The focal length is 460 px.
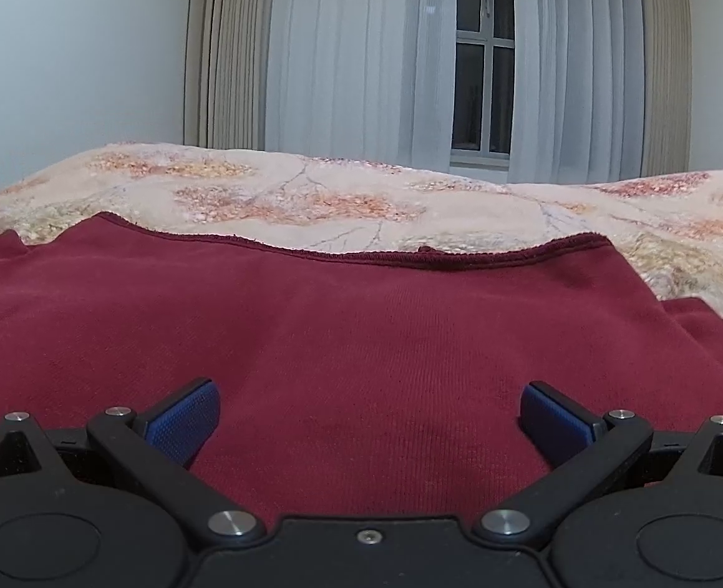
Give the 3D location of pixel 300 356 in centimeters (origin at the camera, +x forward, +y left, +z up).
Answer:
(18.0, 2.4, -2.4)

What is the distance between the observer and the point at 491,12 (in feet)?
9.750

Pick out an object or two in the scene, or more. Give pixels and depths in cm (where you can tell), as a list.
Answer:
- bedspread [490, 208]: 54.3 cm
- dark window [483, 52]

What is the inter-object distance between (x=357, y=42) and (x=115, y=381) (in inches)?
109.97

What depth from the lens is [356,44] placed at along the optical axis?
2.498 metres

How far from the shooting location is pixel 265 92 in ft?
8.663

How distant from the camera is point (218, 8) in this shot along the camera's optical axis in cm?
244.2

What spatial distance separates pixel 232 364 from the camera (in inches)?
6.84

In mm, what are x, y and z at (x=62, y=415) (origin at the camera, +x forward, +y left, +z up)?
(129, 100, -41)

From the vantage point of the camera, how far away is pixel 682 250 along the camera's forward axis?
0.362m

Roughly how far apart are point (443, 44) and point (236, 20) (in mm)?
1286

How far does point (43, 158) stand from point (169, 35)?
1.230 metres

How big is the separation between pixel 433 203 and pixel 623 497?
541 mm

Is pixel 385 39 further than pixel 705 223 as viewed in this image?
Yes

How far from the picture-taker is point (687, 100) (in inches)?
87.73

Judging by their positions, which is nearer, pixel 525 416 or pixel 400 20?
pixel 525 416

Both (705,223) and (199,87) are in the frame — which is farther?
(199,87)

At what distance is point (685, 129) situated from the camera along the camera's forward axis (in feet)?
7.516
